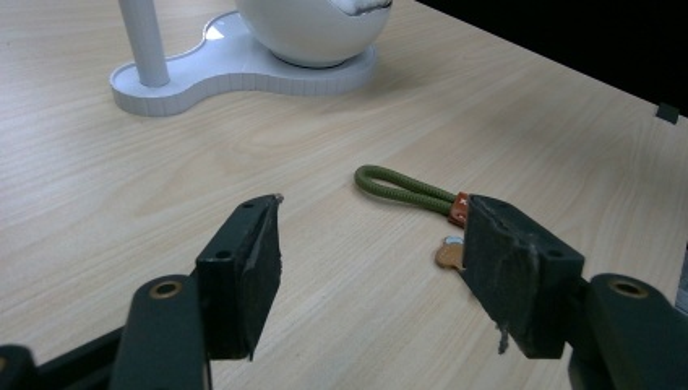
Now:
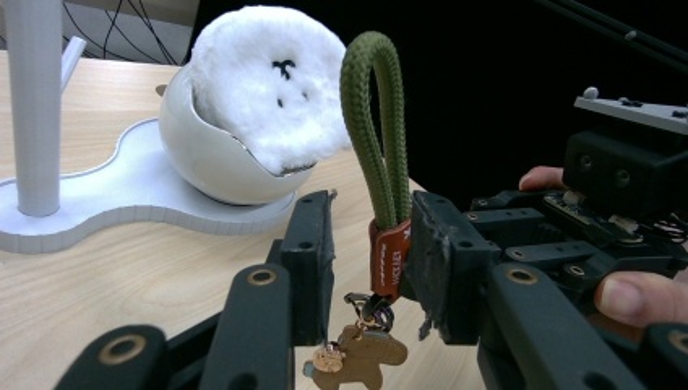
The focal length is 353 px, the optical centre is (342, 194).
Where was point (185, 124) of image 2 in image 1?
out of view
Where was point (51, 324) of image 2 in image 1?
[184, 159]
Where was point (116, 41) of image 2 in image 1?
out of view
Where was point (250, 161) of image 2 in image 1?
[324, 2]
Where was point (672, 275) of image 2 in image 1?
out of view
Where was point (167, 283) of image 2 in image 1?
[268, 132]
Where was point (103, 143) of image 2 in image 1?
[193, 39]
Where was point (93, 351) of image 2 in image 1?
on the gripper
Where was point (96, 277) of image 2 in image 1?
[210, 129]
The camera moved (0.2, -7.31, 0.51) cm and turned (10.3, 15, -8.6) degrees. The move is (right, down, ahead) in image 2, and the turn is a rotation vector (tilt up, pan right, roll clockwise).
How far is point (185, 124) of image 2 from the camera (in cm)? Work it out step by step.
In image 1: out of view, so can't triangulate
Depth by eye ≈ 24.5 cm
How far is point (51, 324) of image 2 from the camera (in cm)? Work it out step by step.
In image 1: (184, 159)
Lens distortion: small
Without the rotation = (184, 159) rotated by (-10.3, -15, 8.6) degrees = (61, 187)
Disparity in y = 187 - 324 = -137 px
Pixels from centre = 187 - 194 = -7 px
Depth = (focal length × move down - pixels from centre × move ahead) / disparity = (353 × (-7.31) - (-7) × 0.51) / (-137) = (-2580.43 - (-3.57)) / (-137) = -2576.86 / (-137) = 18.8 cm
